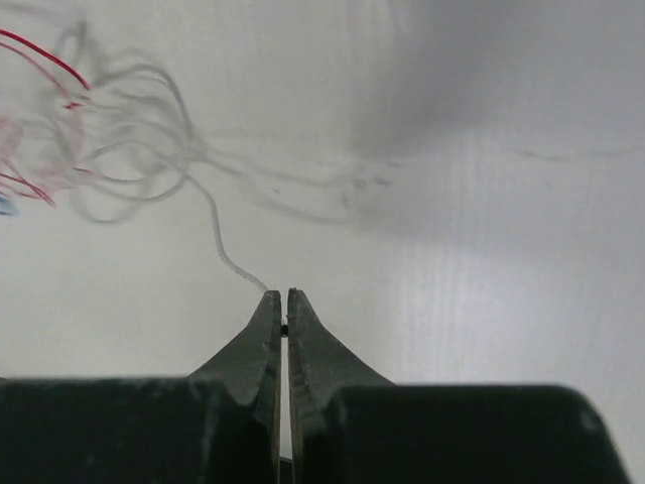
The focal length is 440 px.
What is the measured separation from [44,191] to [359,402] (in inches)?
10.86

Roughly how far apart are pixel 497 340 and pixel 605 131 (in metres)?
0.108

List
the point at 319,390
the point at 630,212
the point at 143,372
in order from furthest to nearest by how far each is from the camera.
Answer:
the point at 143,372, the point at 630,212, the point at 319,390

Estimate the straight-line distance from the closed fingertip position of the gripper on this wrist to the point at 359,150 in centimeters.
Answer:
6.9

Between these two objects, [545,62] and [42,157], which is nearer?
[545,62]

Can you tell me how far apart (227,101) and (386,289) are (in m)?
0.116

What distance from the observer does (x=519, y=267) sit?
19.2 cm

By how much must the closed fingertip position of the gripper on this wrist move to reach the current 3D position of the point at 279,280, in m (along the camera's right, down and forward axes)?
(-0.009, 0.003, 0.087)

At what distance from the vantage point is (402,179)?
18.1 centimetres

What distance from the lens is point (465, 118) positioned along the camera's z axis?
16.1 cm

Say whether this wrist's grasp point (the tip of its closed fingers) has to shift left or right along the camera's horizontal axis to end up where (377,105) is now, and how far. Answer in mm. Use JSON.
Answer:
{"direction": "right", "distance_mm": 35}

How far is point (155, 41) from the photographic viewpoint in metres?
0.173

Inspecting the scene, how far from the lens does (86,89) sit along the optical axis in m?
0.195

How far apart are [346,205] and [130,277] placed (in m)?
0.161

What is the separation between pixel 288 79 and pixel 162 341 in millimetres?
220

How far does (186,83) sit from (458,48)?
0.108m

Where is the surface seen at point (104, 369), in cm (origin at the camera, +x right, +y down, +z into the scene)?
(-19.1, 11.1, 36.0)

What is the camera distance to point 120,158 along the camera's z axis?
8.44 inches

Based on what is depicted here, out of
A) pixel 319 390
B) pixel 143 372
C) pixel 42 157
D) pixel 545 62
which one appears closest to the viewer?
pixel 319 390

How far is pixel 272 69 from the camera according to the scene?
0.167m

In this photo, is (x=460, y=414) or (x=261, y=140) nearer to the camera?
(x=460, y=414)

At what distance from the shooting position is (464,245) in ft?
0.631

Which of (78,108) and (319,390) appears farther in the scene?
(78,108)

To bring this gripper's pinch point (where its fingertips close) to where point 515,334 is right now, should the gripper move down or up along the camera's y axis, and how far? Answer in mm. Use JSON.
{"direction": "down", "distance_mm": 26}

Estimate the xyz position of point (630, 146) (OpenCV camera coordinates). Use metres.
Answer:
(0.102, -0.032, 0.153)

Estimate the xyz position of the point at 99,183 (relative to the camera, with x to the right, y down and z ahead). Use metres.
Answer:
(-0.124, -0.033, 0.229)

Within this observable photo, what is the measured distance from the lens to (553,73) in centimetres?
14.5
